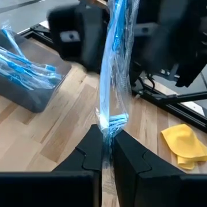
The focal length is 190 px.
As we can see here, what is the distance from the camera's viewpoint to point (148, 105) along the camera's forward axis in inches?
26.09

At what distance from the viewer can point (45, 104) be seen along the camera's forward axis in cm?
41.4

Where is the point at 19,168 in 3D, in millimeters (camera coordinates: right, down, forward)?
(-146, 113, 311)

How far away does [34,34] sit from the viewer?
624 millimetres

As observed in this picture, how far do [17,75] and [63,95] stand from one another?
144mm

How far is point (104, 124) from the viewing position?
0.327 feet

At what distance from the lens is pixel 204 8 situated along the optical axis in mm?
168

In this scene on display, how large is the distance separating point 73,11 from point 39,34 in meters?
0.506

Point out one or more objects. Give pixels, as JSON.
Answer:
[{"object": "clear wrapper", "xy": [113, 64]}]

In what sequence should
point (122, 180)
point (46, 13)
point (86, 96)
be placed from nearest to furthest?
1. point (122, 180)
2. point (86, 96)
3. point (46, 13)

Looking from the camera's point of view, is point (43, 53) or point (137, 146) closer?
point (137, 146)

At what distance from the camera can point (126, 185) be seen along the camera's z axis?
0.070 meters

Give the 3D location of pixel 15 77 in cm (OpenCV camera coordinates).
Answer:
(-18.4, -5.5, 37.6)

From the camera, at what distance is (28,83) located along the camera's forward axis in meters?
0.378

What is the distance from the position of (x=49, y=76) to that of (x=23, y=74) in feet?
0.196

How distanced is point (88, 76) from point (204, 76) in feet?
13.479

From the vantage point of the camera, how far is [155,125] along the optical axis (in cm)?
59.4

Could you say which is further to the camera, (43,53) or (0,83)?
(43,53)
